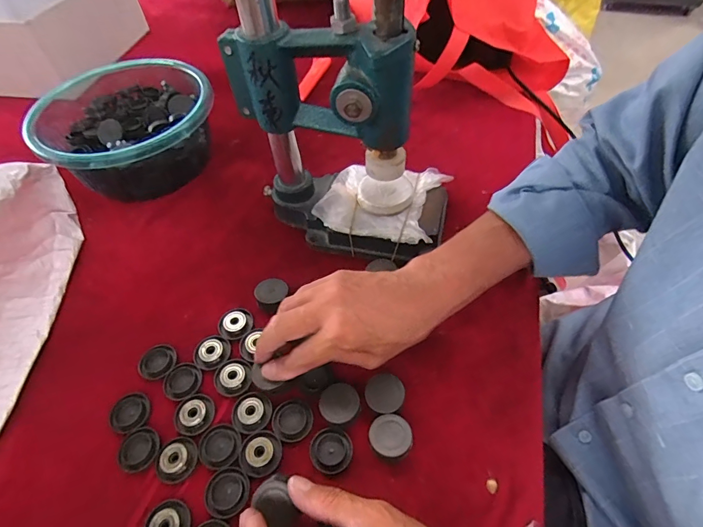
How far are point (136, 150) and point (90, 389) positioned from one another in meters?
0.246

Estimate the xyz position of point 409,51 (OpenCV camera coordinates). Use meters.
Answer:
(0.044, -0.159, 0.302)

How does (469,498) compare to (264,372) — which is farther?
(264,372)

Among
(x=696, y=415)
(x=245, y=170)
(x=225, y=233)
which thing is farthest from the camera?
(x=245, y=170)

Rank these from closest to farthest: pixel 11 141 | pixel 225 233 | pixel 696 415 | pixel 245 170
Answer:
pixel 696 415 < pixel 225 233 < pixel 245 170 < pixel 11 141

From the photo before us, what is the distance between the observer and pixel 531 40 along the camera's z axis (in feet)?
1.994

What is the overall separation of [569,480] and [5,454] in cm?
47.9

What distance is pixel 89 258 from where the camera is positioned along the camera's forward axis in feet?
1.475

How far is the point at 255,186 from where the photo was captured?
51.0 cm

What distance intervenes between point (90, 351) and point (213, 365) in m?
0.120

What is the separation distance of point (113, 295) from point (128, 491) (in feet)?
0.655

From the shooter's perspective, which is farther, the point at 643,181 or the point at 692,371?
the point at 643,181

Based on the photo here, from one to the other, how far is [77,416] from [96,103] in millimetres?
401

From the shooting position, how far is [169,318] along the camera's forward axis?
15.73 inches

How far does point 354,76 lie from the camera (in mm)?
317

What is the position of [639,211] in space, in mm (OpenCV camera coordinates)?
(255, -46, 355)

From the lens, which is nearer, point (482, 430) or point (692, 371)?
point (692, 371)

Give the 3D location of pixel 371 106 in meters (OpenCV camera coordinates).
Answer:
(0.016, -0.127, 0.322)

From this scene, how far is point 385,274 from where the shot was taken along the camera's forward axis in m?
0.339

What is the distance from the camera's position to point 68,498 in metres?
0.302

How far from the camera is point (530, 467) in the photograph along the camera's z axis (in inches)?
11.90

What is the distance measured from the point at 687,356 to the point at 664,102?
6.98 inches

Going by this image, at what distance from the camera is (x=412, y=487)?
300 millimetres
